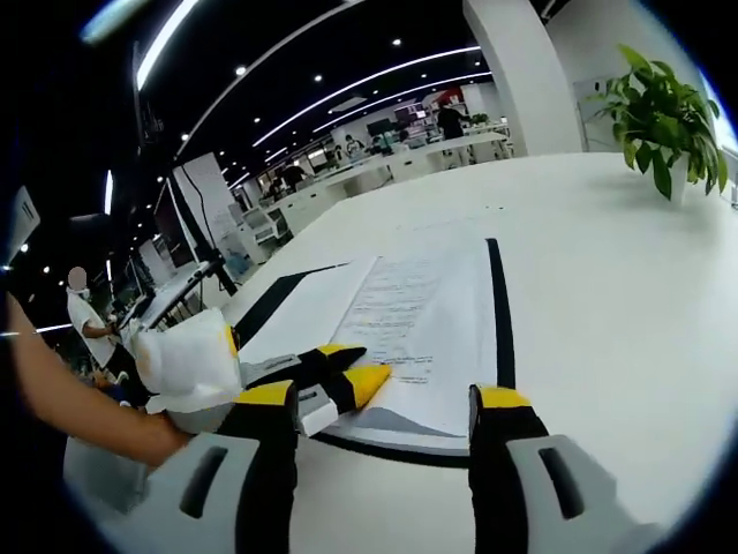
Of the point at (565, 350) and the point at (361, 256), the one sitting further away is the point at (361, 256).
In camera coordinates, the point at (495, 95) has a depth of 432.7cm.
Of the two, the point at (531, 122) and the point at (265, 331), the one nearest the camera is the point at (265, 331).
